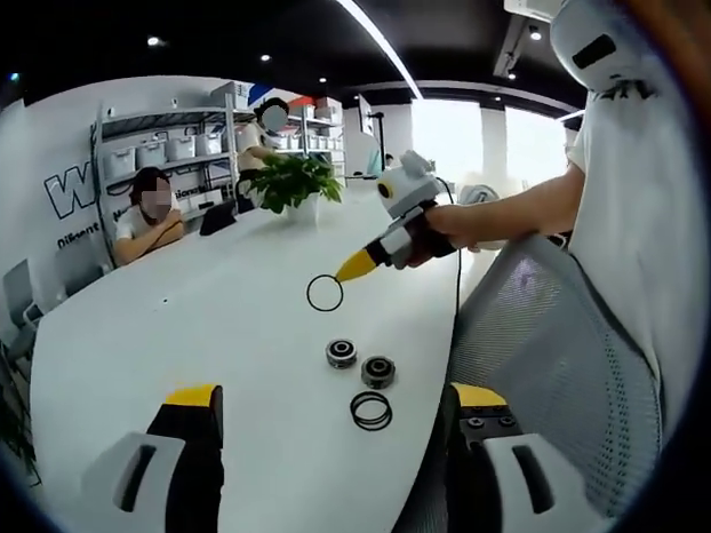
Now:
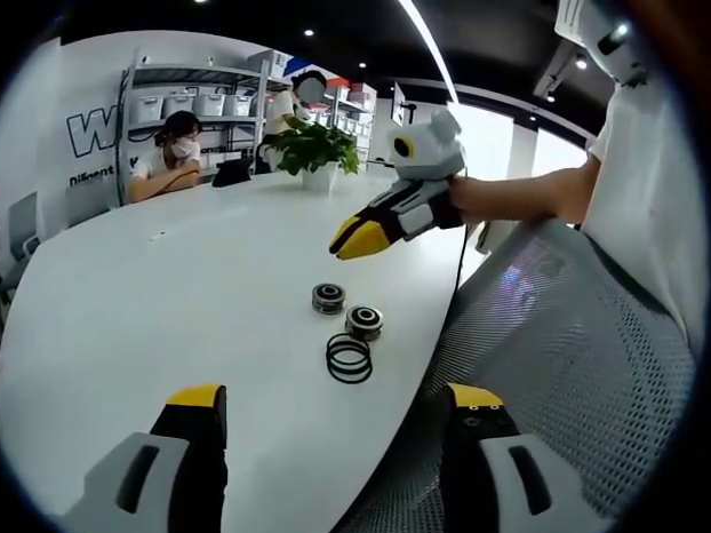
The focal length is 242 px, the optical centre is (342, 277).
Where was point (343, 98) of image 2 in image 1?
[310, 117]
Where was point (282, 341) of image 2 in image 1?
[308, 403]
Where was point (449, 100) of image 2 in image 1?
[413, 97]
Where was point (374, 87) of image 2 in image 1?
[338, 99]
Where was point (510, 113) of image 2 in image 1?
[474, 98]
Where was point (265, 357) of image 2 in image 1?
[297, 421]
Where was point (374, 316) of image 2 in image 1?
[386, 365]
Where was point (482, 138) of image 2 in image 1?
[452, 129]
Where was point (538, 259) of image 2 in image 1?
[528, 278]
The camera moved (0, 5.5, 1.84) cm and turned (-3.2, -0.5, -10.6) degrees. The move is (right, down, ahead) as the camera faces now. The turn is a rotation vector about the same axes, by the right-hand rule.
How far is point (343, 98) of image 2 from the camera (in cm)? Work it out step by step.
Same point in image 1: (310, 117)
Lens distortion: too large to triangulate
Estimated depth: about 326.1 cm
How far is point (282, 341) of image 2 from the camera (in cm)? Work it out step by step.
Same point in image 1: (308, 403)
Lens distortion: too large to triangulate
Estimated depth: about 24.0 cm
